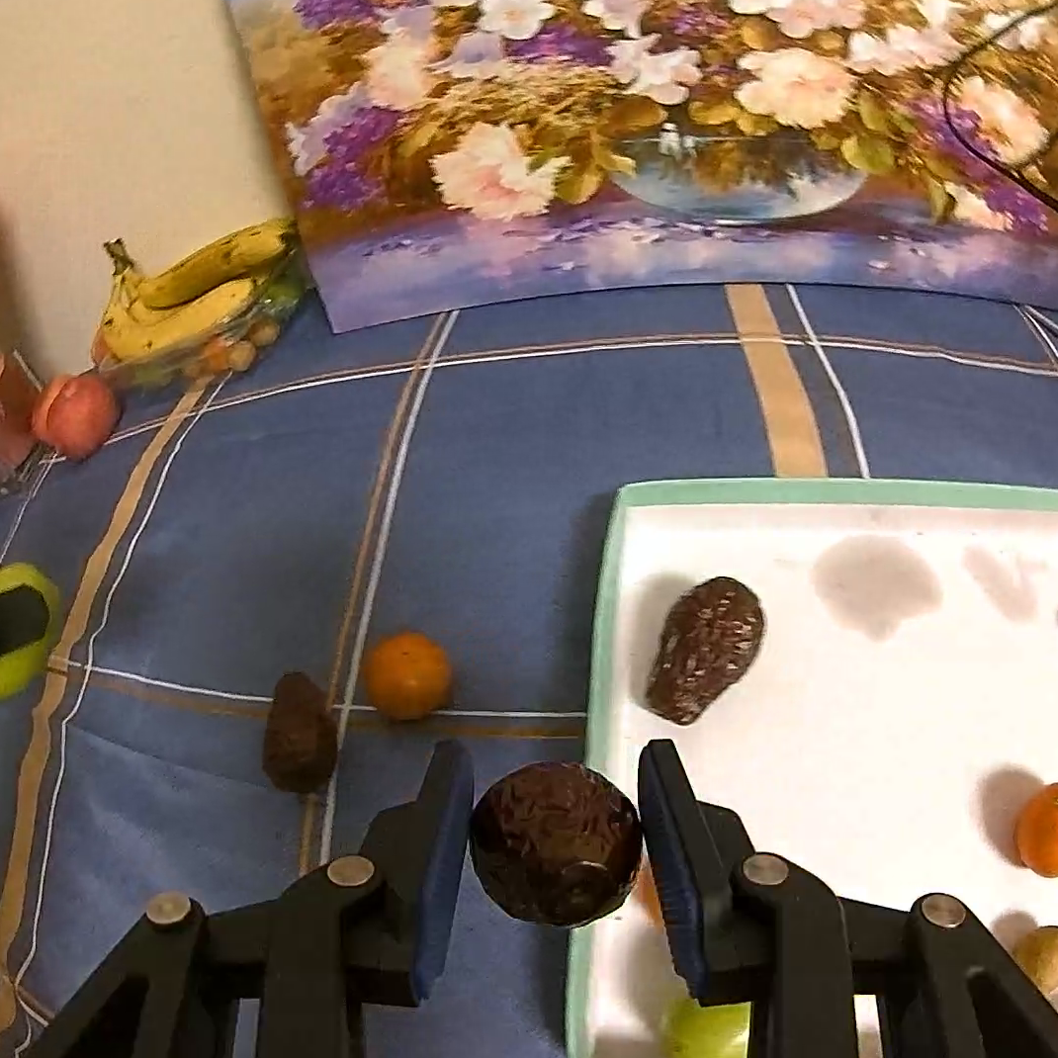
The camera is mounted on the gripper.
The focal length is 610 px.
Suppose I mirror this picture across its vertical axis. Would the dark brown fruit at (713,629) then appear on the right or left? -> Left.
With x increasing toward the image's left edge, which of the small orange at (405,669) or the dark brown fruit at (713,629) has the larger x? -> The small orange.
